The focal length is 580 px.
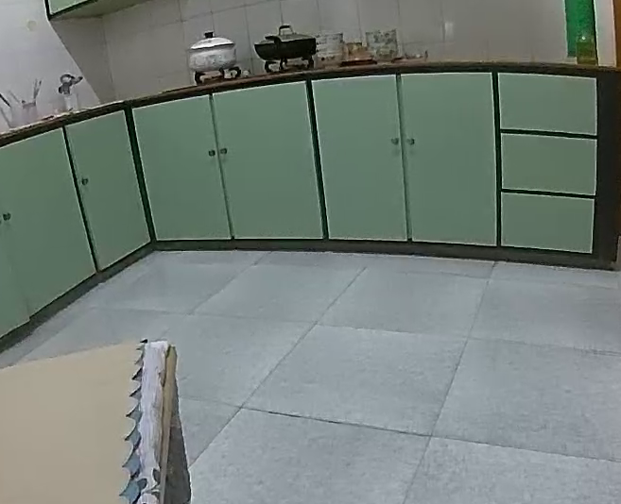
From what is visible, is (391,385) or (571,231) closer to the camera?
(391,385)

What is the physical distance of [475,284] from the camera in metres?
1.961

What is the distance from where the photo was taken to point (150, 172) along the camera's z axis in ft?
8.811

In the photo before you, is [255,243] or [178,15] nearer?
[255,243]

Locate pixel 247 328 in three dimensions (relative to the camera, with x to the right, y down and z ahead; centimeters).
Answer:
(-20.3, 24.5, 184.0)

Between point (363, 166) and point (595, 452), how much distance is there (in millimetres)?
1465

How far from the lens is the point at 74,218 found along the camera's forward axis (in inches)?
91.13

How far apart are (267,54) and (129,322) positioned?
51.41 inches

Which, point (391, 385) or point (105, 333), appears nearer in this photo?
point (391, 385)

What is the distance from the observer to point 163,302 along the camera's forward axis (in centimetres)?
215.1

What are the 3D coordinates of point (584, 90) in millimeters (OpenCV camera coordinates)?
(941, -614, 1825)

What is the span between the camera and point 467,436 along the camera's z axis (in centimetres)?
118.5

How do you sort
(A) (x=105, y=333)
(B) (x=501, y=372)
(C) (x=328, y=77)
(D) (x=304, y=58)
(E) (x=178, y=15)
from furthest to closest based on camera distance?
(E) (x=178, y=15) → (D) (x=304, y=58) → (C) (x=328, y=77) → (A) (x=105, y=333) → (B) (x=501, y=372)

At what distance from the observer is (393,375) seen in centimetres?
146.8

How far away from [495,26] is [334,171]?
3.255 ft

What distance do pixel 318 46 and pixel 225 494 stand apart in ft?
6.033

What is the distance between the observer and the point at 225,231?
8.664 feet

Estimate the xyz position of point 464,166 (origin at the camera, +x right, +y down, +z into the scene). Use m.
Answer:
(0.568, -0.336, 2.107)

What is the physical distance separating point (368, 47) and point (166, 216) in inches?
48.29

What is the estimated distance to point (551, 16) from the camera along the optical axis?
7.300 feet

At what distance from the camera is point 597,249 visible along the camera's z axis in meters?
1.989

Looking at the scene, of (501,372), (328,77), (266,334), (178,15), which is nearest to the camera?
(501,372)

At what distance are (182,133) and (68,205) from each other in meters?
0.600
